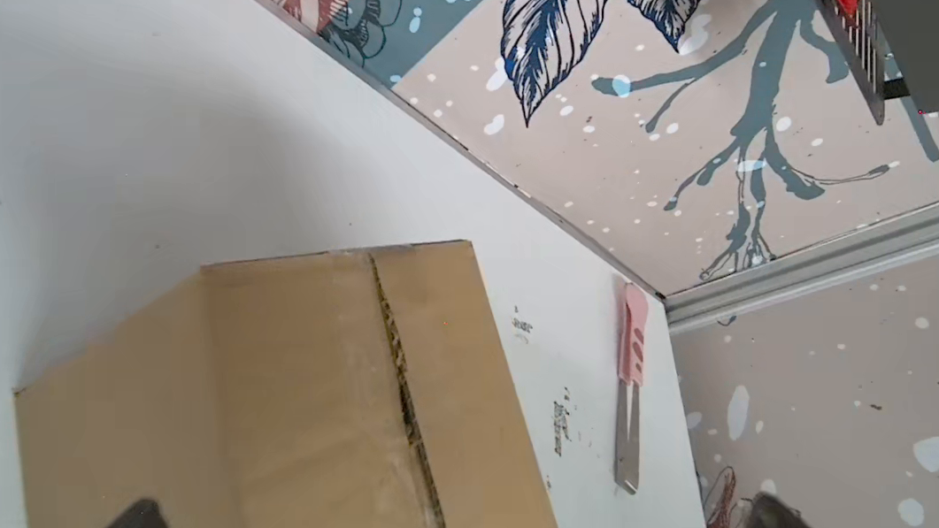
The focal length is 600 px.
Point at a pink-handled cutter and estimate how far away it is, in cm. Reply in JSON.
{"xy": [634, 311], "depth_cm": 72.3}
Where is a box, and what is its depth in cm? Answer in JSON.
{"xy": [304, 403], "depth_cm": 17.9}
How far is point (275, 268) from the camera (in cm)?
18.8
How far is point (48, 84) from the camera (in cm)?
32.3
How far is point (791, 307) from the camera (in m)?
0.801
